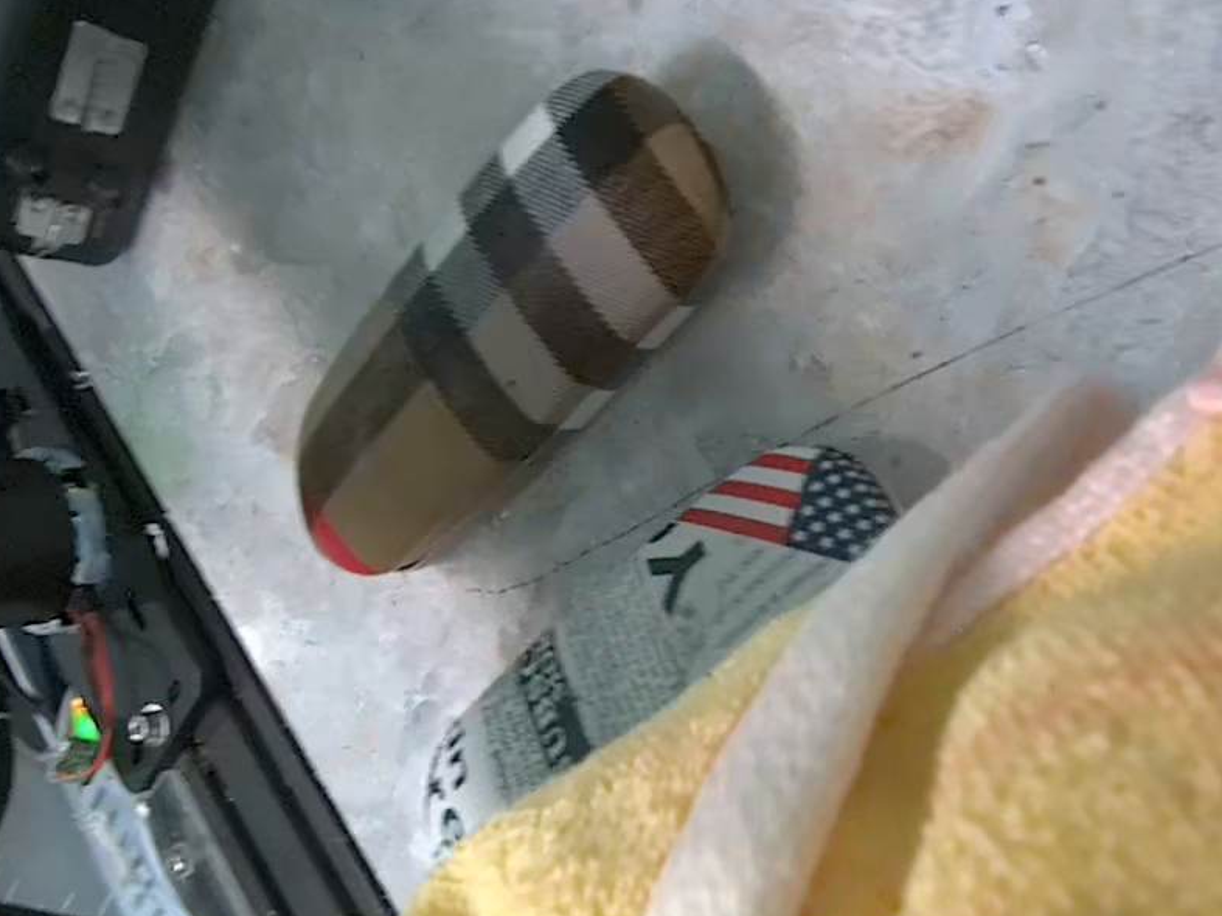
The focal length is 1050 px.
Q: What is the true 3D distance from the plaid case located at (516, 328) to the newsprint case located at (671, 615)?
1. 0.08 m 2. 0.05 m
A: 1.
Q: Quick one: is the plaid case located at (516, 328) under 0.04 m wide?
1. No 2. Yes
A: 1.
Q: Roughly how long would you say the plaid case located at (516, 328) is?
1. 0.26 m 2. 0.16 m
A: 2.
Q: Checking: how far is the plaid case located at (516, 328) from my camera right now?
1. 0.14 m 2. 0.27 m
A: 2.
